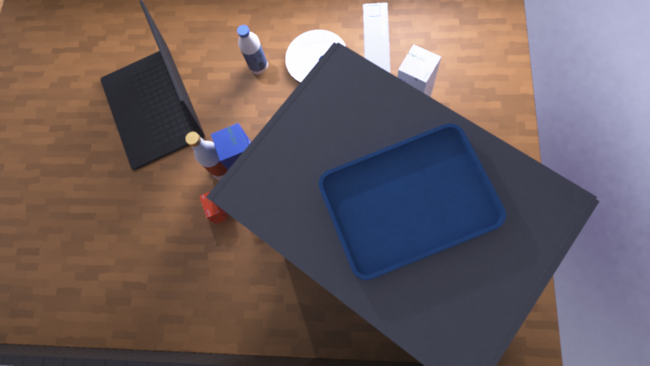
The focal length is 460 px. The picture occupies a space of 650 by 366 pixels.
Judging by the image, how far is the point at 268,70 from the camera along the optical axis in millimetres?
1329

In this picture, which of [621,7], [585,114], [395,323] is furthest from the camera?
[621,7]

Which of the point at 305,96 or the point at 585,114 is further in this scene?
the point at 585,114

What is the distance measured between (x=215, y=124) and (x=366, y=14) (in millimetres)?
532

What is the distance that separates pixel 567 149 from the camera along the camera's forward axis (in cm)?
189.7

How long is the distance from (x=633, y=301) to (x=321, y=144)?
1.658m

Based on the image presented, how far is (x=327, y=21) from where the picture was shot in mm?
1358

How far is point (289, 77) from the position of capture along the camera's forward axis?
1315mm

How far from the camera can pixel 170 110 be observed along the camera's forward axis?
1306 millimetres

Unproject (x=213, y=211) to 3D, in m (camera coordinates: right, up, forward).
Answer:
(-0.278, -0.072, 1.143)

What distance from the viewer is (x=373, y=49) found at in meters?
0.990

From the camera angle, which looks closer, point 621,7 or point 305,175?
point 305,175

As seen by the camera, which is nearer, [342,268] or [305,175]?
[342,268]

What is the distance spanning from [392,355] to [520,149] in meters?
0.615

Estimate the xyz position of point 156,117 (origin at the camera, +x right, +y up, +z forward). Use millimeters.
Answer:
(-481, 187, 1304)

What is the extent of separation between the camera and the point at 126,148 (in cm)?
128.5

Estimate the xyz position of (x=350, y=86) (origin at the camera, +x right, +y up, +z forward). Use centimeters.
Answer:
(3.6, 13.7, 64.8)

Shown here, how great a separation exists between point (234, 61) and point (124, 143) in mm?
392

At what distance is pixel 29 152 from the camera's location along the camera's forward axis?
4.349ft

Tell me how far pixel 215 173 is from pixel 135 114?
13.47 inches

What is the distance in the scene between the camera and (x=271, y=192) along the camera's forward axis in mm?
613

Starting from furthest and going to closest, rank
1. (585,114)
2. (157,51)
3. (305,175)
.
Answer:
(585,114) → (157,51) → (305,175)

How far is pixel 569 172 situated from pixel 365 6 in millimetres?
1290
